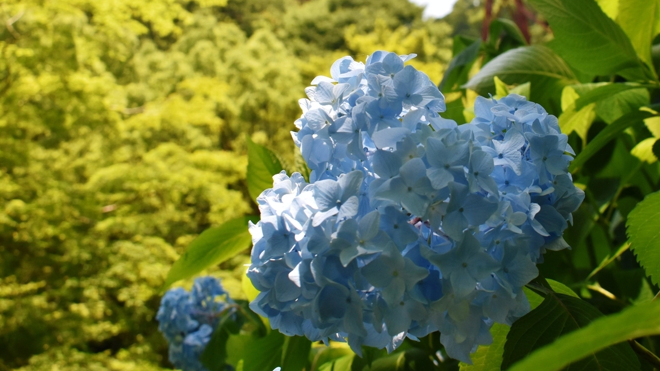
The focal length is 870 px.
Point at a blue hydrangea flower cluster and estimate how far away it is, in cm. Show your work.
Pixel: (408, 212)
Opposite edges: (248, 274), (572, 150)
Size in pixels = sqrt((572 - 248)^2 + (274 - 150)^2) = 347 px
Real size: about 21.6 cm
Depth = focal length * real size / size in pixels = 870 * 21.6 / 347 = 54.2 cm
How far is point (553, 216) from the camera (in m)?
0.544
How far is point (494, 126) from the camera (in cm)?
54.6
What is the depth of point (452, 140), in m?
0.540
